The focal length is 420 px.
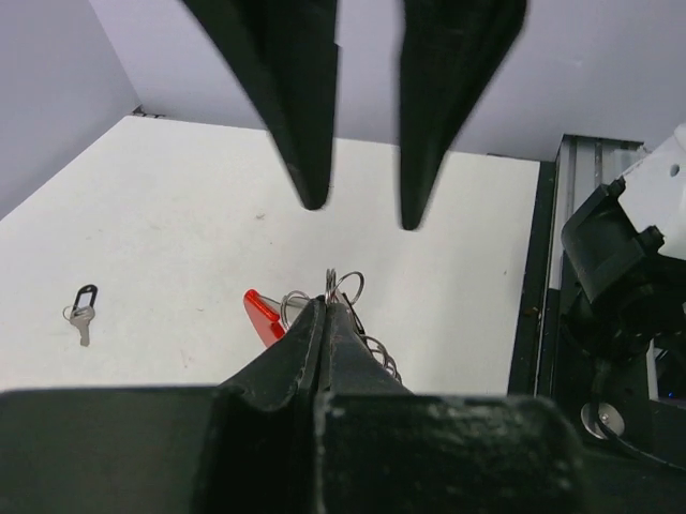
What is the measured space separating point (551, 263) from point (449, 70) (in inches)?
15.48

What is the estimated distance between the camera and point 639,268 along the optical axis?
9.96 inches

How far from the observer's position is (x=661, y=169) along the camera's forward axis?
247mm

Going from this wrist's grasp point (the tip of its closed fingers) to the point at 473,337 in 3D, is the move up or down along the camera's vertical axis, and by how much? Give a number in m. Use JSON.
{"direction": "down", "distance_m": 0.054}

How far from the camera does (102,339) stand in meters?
0.442

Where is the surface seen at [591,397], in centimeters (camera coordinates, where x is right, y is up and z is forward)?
(20.1, -10.9, 33.4)

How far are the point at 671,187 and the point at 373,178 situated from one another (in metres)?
0.359

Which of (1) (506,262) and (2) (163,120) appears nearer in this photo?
(1) (506,262)

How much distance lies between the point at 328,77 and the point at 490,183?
43.0 centimetres

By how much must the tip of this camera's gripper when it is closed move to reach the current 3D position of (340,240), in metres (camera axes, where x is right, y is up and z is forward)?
(0.004, 0.042, 0.345)

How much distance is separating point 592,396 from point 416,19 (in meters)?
0.346

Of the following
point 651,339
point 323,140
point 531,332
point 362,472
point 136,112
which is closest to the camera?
point 362,472

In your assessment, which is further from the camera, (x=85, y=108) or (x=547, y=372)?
(x=85, y=108)

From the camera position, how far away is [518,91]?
53.6 centimetres

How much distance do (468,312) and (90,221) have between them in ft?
1.660

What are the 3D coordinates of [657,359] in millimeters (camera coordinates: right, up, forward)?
(274, -84, 360)

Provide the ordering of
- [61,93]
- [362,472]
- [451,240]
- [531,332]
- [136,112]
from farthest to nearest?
[136,112]
[61,93]
[451,240]
[531,332]
[362,472]

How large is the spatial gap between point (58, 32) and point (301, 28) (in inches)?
28.17

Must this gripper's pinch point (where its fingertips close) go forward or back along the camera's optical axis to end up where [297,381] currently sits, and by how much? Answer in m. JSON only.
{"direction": "back", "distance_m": 0.070}

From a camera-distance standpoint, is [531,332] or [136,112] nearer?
[531,332]

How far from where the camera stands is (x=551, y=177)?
525 millimetres

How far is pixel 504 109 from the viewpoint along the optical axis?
55.9 cm

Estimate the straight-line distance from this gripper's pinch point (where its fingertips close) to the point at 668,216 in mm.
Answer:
215

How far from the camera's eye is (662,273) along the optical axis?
0.252m

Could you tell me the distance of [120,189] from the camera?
0.613 metres

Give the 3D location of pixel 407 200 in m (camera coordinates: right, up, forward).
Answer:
(0.022, 0.020, 0.137)

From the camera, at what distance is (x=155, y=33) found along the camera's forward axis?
2.191 ft
